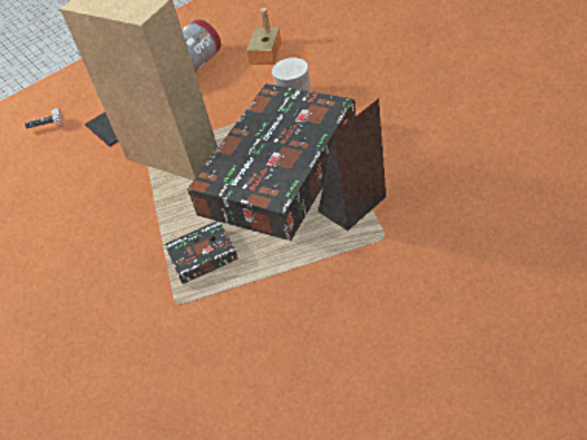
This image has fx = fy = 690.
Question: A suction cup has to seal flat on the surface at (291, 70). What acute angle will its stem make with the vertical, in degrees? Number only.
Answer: 1

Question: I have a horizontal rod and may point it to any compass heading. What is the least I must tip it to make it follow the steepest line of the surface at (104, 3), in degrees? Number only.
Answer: 0

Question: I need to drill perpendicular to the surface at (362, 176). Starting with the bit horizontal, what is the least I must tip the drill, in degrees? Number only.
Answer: 0

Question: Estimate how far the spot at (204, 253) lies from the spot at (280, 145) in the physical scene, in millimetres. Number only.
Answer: 177

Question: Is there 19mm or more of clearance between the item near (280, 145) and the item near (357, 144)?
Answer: No.

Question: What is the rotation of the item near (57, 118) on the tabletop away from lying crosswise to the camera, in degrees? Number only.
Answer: 11

